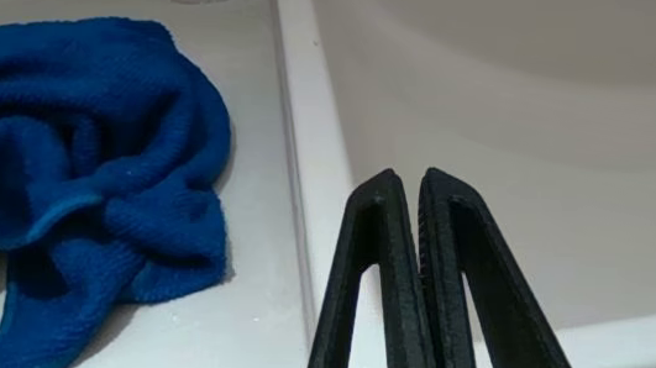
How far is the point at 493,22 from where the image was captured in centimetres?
46.0

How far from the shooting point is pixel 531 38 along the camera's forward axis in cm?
46.2

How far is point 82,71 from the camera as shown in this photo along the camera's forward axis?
30.4 centimetres

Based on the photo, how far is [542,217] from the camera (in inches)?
14.42

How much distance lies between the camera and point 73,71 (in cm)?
30.4

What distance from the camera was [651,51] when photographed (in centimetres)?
46.0

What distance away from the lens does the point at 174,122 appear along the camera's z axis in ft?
1.039

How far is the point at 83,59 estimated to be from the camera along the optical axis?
307 mm

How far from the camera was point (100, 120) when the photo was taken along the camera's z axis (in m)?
0.302
